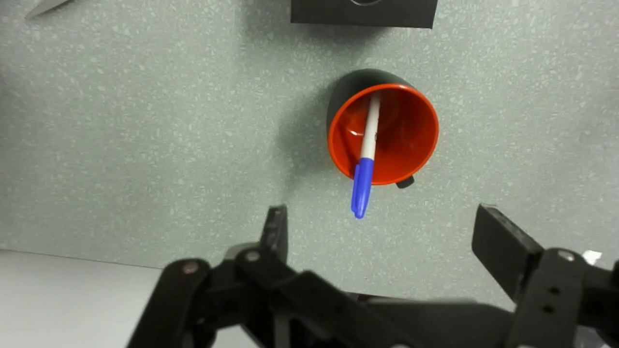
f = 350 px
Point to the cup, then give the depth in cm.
(409, 130), 32.7 cm
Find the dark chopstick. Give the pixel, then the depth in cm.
I can't find the dark chopstick in this picture.
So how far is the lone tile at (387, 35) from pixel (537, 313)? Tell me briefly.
This image doesn't seem to have a lone tile in it.
